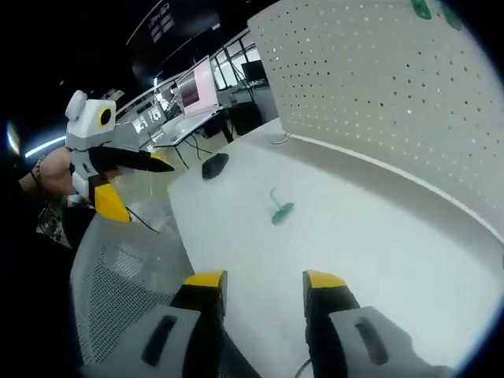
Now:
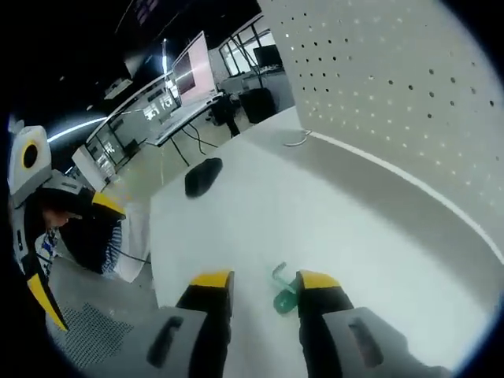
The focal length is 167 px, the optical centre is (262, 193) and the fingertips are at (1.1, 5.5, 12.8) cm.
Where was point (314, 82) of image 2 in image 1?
[295, 89]
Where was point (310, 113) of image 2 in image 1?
[290, 120]
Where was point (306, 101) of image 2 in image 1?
[288, 107]
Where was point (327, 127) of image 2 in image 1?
[305, 129]
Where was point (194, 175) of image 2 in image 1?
[208, 164]
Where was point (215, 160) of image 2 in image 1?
[223, 154]
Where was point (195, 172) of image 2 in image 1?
[209, 162]
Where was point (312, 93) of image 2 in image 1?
[293, 99]
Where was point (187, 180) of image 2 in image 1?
[203, 167]
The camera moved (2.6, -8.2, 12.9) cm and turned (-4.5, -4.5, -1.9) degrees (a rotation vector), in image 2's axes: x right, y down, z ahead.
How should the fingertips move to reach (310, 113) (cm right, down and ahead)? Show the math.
Same point in image 1: (290, 120)
Lens distortion: too large to triangulate
Depth by eye ≈ 27.1 cm
Right of the camera ≈ 8.8 cm
Down from the camera ≈ -14.5 cm
From the fingertips = (right, down, depth) − fingertips = (8.8, -14.5, 27.1) − (1.1, 5.5, 12.8) = (7.7, -20.0, 14.3) cm
Between the fingers? no
